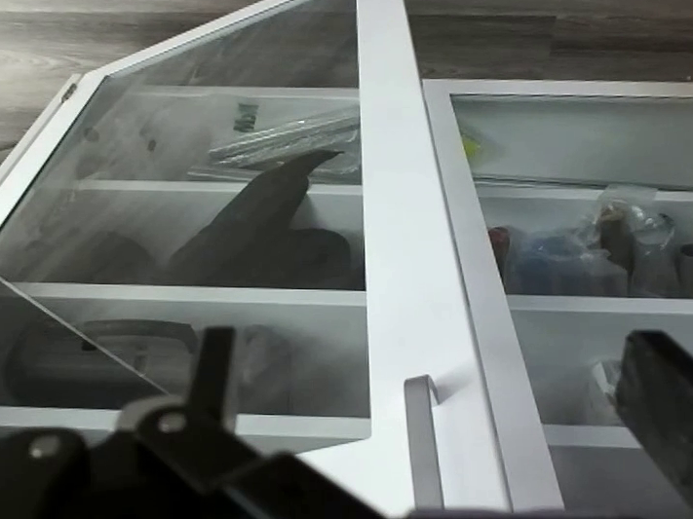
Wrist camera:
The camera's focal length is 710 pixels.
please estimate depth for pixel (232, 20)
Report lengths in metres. 1.28 m.
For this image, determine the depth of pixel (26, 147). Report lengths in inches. 42 in.
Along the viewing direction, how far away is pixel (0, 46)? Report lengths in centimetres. 135 cm.
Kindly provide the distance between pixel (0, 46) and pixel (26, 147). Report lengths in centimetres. 42 cm.
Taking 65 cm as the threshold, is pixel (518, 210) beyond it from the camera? Yes.
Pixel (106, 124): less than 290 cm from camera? Yes.
